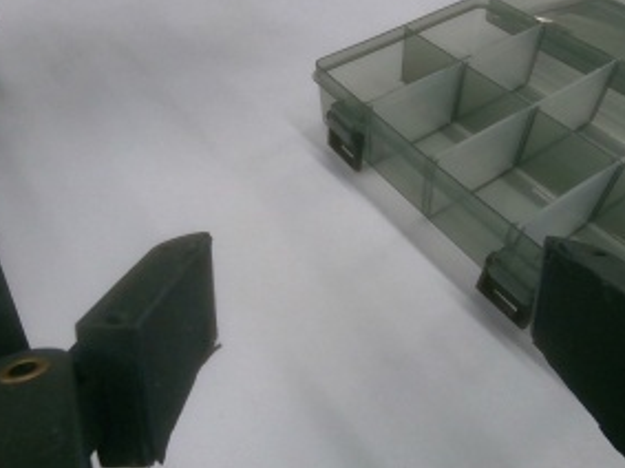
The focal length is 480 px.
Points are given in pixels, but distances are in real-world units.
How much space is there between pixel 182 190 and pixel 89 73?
0.15 m

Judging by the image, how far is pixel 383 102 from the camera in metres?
0.24

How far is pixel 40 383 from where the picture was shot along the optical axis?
0.206ft

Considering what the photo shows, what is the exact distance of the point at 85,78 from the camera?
345 millimetres

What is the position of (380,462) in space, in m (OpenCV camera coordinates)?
(0.025, 0.083, 0.173)

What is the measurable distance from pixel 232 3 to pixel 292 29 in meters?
0.07

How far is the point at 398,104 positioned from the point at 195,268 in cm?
18.7

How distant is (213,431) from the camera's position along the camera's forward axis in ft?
0.61

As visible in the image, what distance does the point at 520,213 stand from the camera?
238 millimetres

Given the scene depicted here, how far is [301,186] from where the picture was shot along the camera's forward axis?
0.26m

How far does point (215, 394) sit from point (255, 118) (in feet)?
0.57

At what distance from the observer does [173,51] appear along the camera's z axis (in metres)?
0.36

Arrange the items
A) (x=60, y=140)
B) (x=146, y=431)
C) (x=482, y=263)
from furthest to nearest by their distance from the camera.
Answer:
(x=60, y=140) > (x=482, y=263) > (x=146, y=431)

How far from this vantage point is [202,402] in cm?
19.3

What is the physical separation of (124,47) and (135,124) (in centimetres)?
9.8

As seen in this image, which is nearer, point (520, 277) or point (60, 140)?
point (520, 277)

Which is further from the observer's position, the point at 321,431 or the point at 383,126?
the point at 383,126

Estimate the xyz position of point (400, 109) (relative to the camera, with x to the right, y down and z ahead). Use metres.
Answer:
(0.046, -0.065, 0.249)

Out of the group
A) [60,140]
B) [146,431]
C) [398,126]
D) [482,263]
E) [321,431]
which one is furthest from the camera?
[60,140]

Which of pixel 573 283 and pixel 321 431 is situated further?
pixel 321 431

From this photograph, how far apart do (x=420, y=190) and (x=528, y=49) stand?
0.13 metres

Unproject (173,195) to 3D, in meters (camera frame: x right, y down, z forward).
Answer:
(-0.076, -0.021, 0.266)

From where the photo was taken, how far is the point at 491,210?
0.19m
